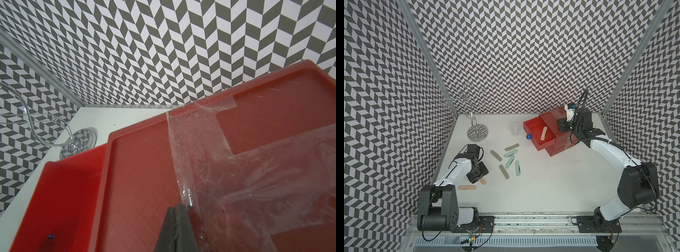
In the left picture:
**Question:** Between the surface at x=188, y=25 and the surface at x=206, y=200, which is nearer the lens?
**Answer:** The surface at x=206, y=200

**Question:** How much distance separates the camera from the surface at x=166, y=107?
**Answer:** Approximately 51.4 centimetres

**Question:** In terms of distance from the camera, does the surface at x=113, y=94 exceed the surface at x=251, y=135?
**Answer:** Yep

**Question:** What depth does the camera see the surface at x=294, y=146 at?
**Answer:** Approximately 9.8 centimetres

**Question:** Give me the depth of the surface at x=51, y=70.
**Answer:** Approximately 60.0 centimetres

